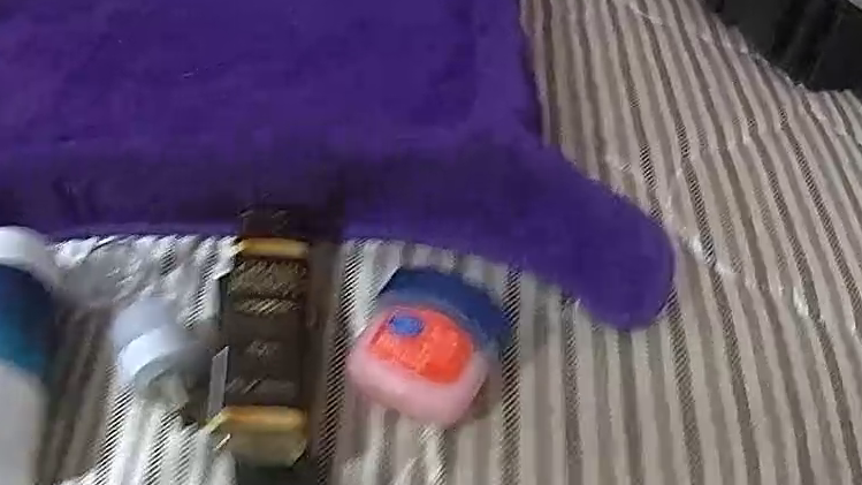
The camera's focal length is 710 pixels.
| required jaw opening for the pink jar (cm) | 3 |
